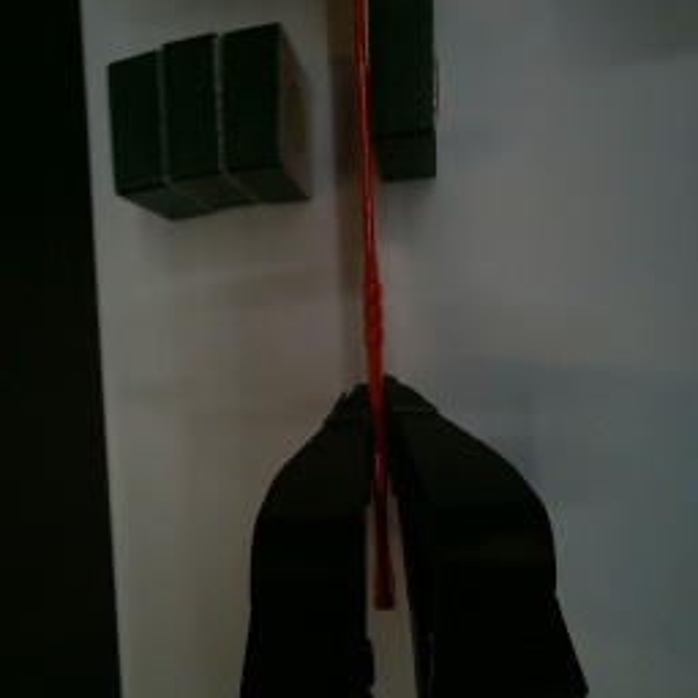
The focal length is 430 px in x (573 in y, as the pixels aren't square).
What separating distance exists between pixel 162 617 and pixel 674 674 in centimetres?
20.6

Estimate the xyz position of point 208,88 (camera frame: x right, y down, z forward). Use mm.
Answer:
(-48, -66, 142)

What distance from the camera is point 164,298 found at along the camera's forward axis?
18.8 centimetres

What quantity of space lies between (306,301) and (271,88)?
0.06m

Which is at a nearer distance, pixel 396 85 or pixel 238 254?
pixel 396 85

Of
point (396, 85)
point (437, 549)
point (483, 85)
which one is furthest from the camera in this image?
point (483, 85)

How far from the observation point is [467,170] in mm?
168

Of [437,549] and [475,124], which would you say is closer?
[437,549]

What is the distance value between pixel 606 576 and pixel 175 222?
20.5cm

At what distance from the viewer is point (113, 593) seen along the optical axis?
193mm

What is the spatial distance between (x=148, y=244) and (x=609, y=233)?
0.19 metres

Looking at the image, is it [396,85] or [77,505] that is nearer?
[396,85]

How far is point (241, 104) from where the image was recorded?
141 millimetres

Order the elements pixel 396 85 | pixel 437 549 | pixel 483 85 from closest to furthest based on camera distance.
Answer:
1. pixel 437 549
2. pixel 396 85
3. pixel 483 85

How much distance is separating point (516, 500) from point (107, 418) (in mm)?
184

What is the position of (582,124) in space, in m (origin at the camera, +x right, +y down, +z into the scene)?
(0.087, -0.064, 0.160)

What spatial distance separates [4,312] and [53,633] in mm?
117

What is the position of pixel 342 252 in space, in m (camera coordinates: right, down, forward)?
(-0.004, -0.030, 0.174)

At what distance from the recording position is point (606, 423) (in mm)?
159

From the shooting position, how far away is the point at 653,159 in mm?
156

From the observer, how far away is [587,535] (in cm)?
16.0

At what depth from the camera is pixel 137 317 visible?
0.626 ft

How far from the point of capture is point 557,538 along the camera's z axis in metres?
0.16
